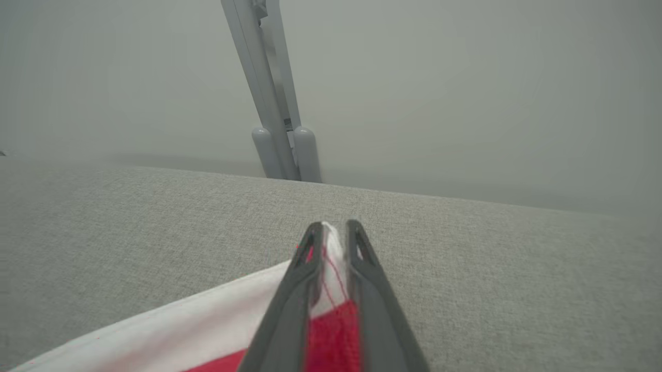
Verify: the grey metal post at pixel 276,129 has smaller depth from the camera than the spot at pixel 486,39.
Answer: No.
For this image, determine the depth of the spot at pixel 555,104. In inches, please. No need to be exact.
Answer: 11 inches.
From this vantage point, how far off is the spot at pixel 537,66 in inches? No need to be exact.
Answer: 11 inches.
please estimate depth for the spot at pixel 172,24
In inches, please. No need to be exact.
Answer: 13 inches.
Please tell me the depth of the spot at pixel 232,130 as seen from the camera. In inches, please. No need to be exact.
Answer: 18 inches.
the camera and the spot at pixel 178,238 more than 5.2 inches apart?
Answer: Yes.
